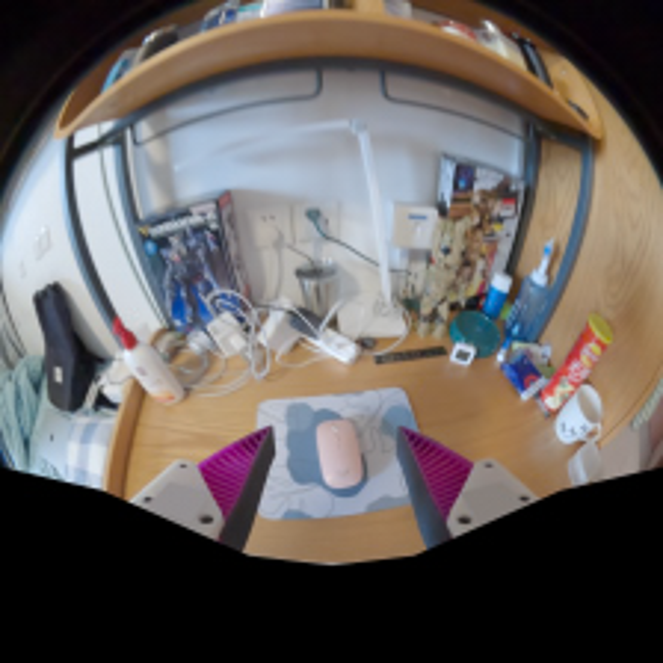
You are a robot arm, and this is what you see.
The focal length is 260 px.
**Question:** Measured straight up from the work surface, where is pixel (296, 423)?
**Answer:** around 0.0 cm

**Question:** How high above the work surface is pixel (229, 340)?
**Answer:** around 4.2 cm

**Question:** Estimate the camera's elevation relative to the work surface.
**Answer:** around 39.3 cm

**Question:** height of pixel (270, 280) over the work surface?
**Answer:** around 8.1 cm

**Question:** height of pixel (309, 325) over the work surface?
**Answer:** around 8.8 cm

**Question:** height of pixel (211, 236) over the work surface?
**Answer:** around 24.0 cm

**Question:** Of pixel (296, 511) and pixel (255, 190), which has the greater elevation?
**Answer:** pixel (255, 190)

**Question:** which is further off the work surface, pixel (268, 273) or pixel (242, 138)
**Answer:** pixel (242, 138)

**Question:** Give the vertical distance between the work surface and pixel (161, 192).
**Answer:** around 34.5 cm

